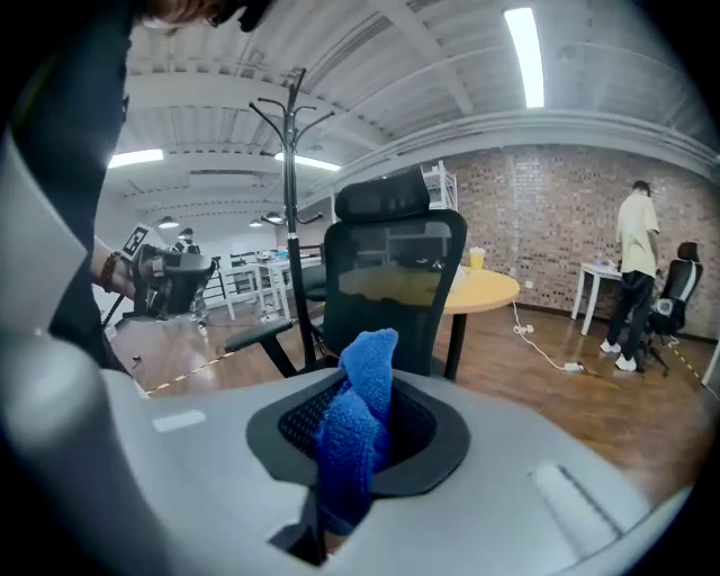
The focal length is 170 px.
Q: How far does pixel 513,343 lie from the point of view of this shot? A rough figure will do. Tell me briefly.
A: Roughly 1.3 metres from the viewpoint.
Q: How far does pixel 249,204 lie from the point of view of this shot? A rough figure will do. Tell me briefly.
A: Roughly 4.2 metres from the viewpoint.
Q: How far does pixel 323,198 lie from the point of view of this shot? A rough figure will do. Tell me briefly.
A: Roughly 4.6 metres from the viewpoint.
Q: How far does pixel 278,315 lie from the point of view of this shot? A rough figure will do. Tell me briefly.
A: Roughly 2.3 metres from the viewpoint.
